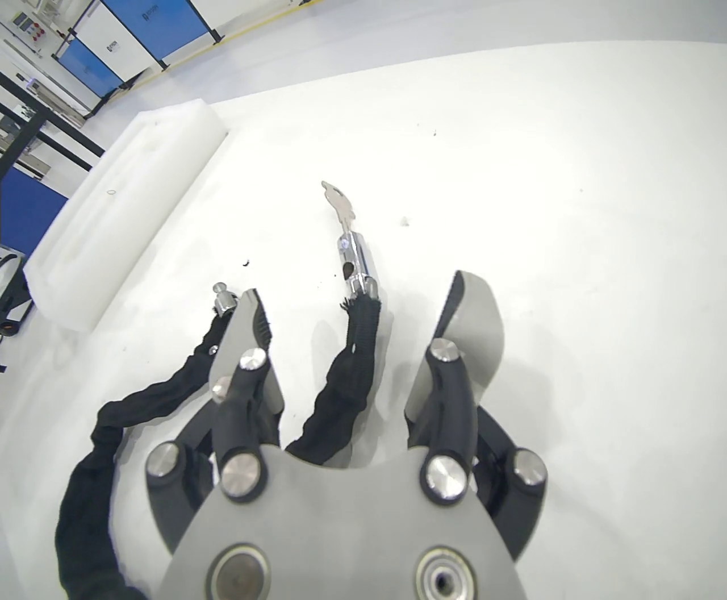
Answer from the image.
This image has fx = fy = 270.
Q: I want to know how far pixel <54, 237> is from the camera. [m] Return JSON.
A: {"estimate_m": 0.348}
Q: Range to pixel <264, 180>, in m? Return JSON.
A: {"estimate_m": 0.275}
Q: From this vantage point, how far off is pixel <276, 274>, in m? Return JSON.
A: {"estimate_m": 0.216}
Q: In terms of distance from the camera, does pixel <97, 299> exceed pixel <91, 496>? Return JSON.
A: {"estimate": true}
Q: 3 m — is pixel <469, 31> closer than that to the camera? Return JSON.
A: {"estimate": true}
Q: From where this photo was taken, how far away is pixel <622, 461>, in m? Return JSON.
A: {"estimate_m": 0.096}
